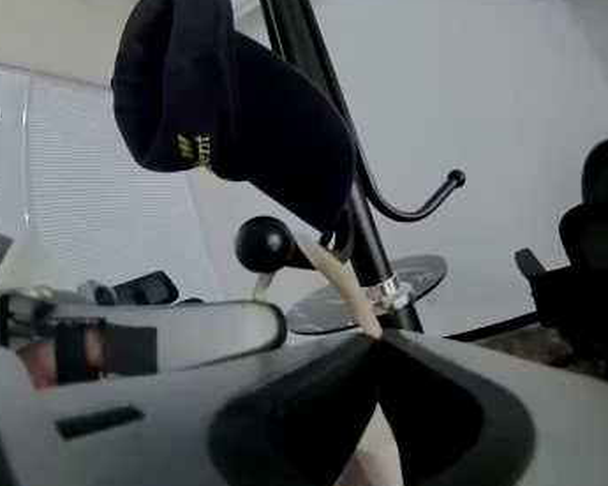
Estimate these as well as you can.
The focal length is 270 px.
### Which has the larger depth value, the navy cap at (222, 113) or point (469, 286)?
Farther: point (469, 286)

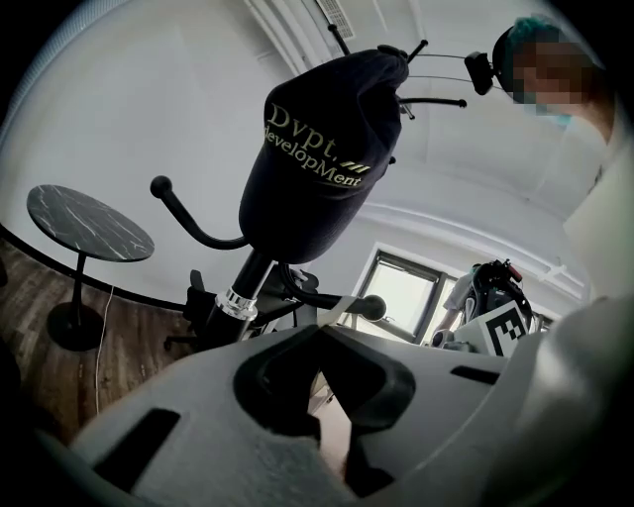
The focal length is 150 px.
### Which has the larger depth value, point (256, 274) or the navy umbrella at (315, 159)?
Farther: point (256, 274)

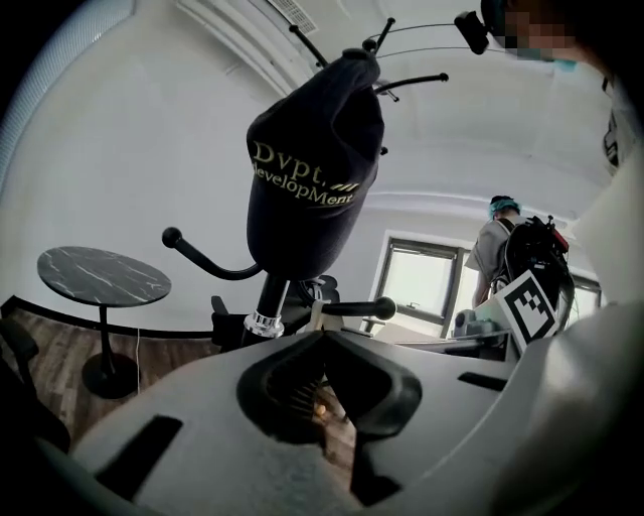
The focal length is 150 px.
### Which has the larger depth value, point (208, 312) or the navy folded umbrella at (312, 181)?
Farther: point (208, 312)

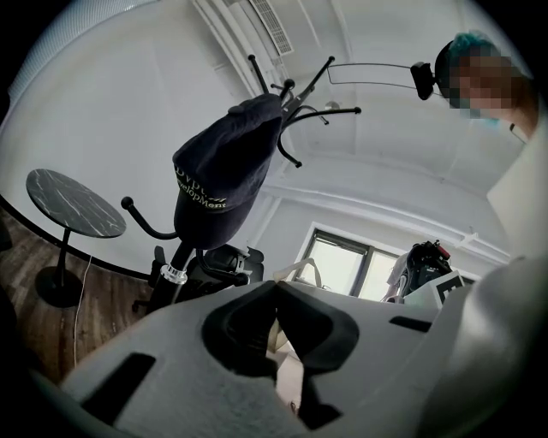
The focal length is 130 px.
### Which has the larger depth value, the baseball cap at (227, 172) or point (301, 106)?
Farther: point (301, 106)

